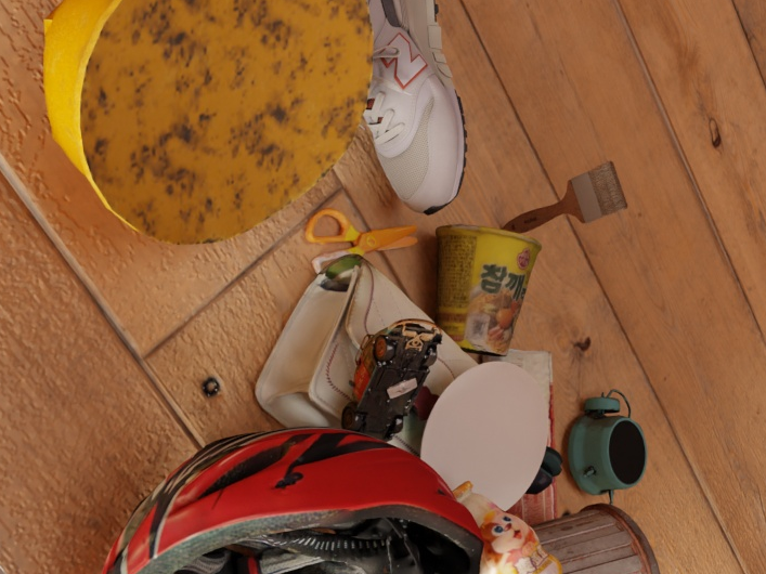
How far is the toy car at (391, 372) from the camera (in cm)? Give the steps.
Edges: (409, 319), (374, 437)
True span across the line of sight ≈ 9.0 cm
Apparent span = √((409 - 374)² + (437 - 319)²) = 123 px
Focal length ≈ 990 px
Depth = focal length · true span / apparent span = 990 · 9.0 / 123 = 72.4 cm
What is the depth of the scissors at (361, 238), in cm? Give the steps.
Edges: (312, 267), (416, 228)
True span across the line of sight ≈ 9.6 cm
Apparent span = √((416 - 312)² + (267 - 228)²) = 111 px
Depth = focal length · true span / apparent span = 990 · 9.6 / 111 = 85.6 cm
